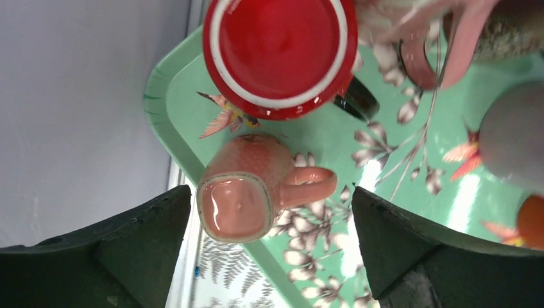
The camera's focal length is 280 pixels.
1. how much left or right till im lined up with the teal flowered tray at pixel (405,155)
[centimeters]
right 11 centimeters
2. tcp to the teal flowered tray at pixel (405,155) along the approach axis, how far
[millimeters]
about 67 millimeters
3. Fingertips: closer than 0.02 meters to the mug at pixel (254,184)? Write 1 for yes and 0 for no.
1
